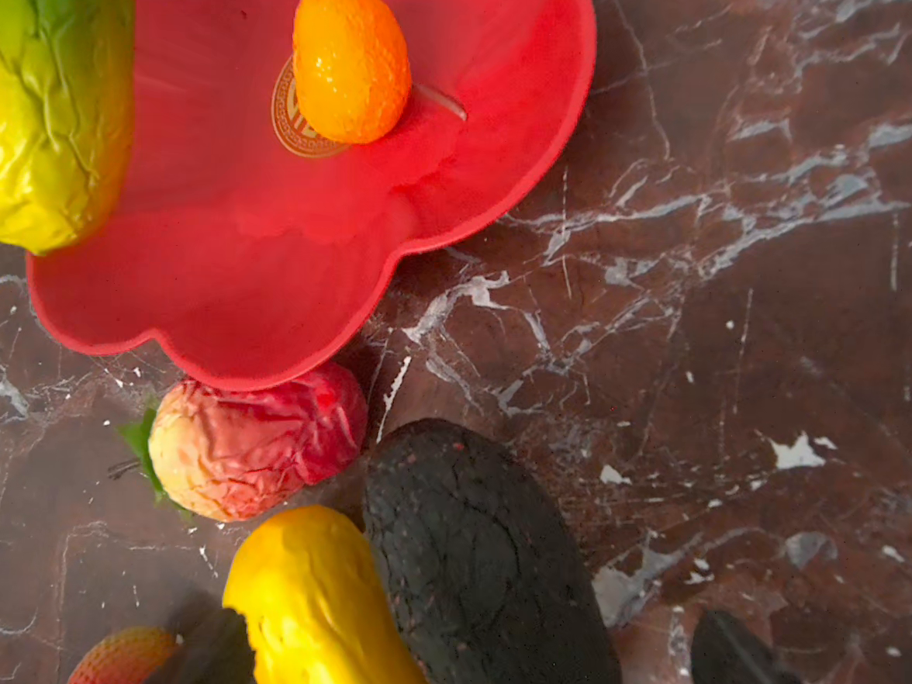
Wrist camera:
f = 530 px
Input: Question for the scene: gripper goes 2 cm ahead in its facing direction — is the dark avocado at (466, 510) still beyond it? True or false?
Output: True
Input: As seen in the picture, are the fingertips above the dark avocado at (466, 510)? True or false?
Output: False
